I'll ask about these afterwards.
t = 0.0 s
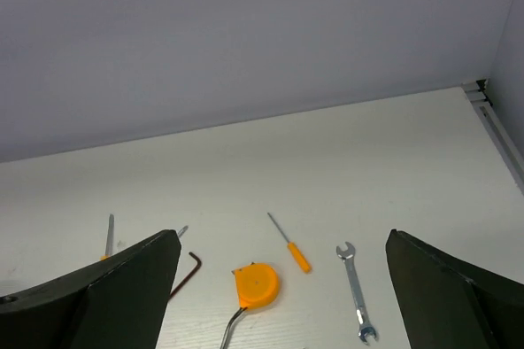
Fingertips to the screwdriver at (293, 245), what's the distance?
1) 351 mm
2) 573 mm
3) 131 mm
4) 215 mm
1
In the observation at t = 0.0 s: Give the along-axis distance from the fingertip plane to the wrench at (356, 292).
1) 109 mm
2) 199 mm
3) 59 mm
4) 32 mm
1
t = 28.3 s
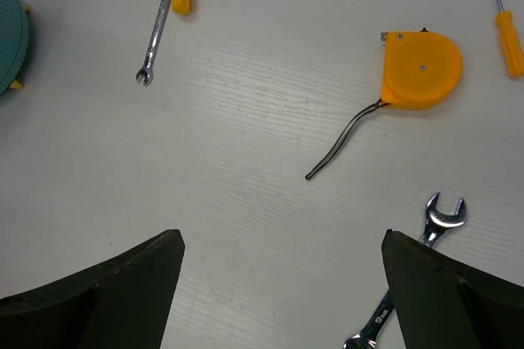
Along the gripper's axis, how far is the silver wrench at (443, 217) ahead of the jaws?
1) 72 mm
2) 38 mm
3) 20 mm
1
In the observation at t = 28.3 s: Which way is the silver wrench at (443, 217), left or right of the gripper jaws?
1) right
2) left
1
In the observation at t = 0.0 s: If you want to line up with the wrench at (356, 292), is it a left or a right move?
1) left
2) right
2
